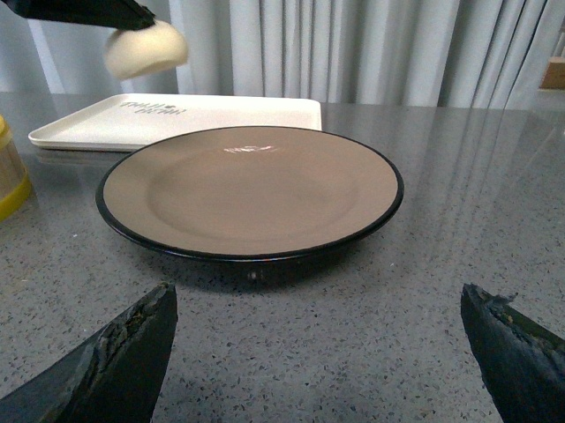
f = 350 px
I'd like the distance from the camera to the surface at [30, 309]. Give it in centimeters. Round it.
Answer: 21 cm
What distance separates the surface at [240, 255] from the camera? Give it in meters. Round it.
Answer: 0.19 m
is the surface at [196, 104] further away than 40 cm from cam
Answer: yes
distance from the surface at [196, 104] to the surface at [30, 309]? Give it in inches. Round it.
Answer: 20 in
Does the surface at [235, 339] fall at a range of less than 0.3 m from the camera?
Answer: yes
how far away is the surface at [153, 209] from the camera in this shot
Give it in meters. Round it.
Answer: 0.25 m
